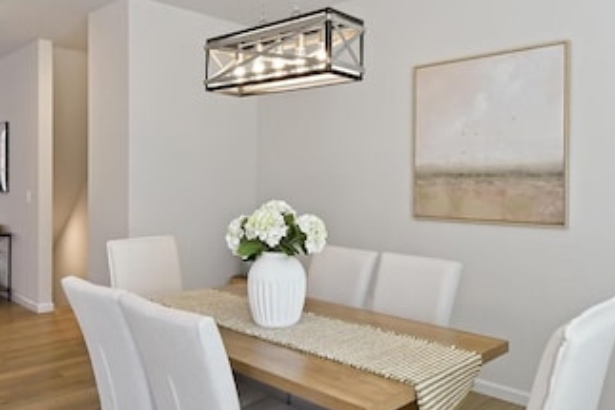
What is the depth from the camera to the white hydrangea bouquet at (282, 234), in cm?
212.9
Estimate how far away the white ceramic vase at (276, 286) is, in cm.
212.9
